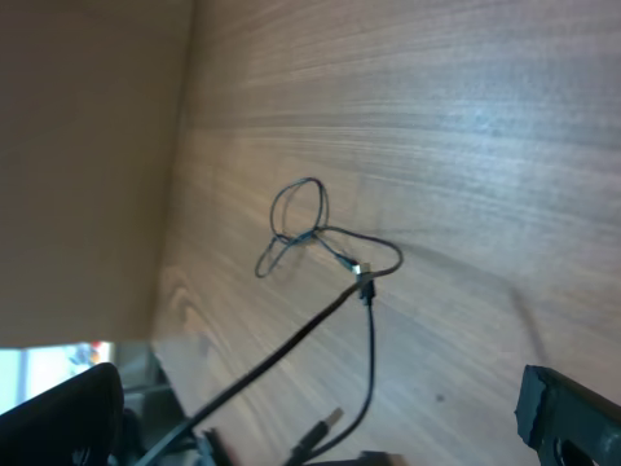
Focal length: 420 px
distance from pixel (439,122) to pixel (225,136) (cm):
43.0
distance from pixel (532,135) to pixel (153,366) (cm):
270.7
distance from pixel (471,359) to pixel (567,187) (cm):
13.4
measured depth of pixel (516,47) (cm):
27.6
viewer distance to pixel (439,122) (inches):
12.9
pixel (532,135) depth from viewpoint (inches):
10.4
